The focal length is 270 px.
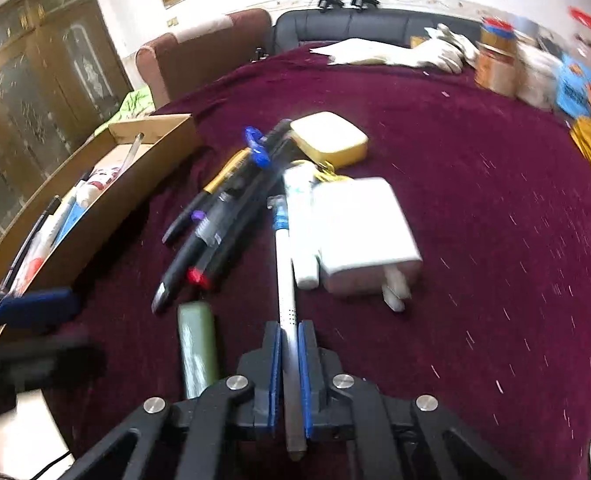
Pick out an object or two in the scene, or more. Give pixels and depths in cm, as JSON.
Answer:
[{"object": "green stick", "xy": [197, 345], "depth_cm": 11.6}, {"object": "slim white pen", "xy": [285, 270], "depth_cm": 14.1}, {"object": "white charger", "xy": [363, 235], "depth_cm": 12.5}]

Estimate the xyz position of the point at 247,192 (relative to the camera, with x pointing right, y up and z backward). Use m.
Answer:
(-0.033, 0.033, -0.181)

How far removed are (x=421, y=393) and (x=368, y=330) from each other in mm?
41

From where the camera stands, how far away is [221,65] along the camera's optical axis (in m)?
1.284

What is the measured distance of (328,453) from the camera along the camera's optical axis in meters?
0.086

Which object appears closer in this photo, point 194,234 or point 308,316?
point 308,316

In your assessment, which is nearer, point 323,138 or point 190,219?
point 190,219

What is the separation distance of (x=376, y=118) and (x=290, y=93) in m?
0.145

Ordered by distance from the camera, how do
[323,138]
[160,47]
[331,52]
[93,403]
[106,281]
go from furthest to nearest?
[160,47], [331,52], [323,138], [106,281], [93,403]

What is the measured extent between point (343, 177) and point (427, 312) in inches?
4.41

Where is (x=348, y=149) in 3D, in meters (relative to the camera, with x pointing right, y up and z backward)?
(0.041, 0.070, -0.197)

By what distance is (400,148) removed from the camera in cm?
21.5

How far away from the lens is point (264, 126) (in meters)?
0.274

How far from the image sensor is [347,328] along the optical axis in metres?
0.123

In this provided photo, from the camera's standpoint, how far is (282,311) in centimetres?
12.8

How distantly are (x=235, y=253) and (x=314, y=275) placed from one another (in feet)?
0.188

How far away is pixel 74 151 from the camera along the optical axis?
2.089 meters

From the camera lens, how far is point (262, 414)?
0.211ft
